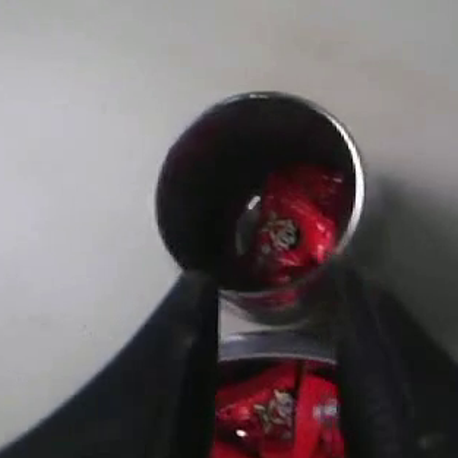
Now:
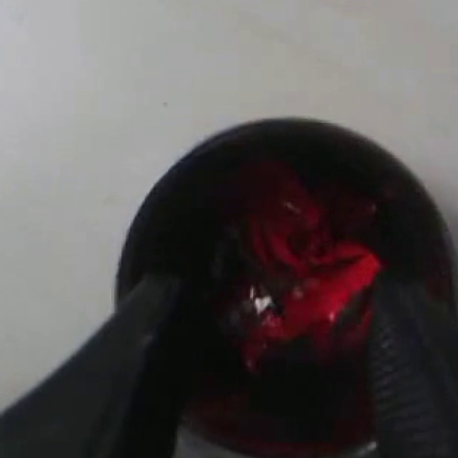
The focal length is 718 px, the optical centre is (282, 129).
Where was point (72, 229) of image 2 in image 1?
[151, 237]
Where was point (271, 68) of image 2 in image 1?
hidden
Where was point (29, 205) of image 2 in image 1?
[121, 226]
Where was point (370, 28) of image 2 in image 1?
[340, 69]
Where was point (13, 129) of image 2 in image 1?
[107, 178]
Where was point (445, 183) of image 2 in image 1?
[408, 163]
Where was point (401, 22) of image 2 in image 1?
[361, 61]
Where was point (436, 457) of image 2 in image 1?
on the gripper
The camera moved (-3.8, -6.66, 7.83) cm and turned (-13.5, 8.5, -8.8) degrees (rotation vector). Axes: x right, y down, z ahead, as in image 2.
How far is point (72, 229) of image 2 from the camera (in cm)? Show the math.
Same point in image 1: (151, 237)
Lens distortion: small
Without the rotation = (151, 237) rotated by (13.5, -8.5, 8.8) degrees = (35, 38)
Disparity in y = 38 - 229 = -191 px
Pixels from centre = 38 - 129 = -91 px
Depth = (focal length * move down - pixels from centre * move ahead) / disparity = (718 * (-6.66) - (-91) * 7.83) / (-191) = (-4781.88 - (-712.53)) / (-191) = -4069.35 / (-191) = 21.3 cm
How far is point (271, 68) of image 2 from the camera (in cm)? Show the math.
Same point in image 1: hidden, so can't triangulate
Estimated depth ~ 22.0 cm
